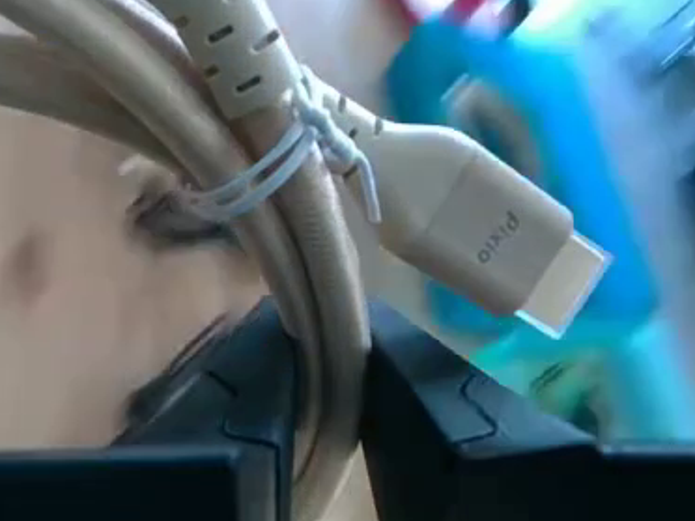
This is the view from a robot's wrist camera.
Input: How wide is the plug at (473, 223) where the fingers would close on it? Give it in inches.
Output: 0.8
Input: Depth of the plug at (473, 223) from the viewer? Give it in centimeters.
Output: 8.7
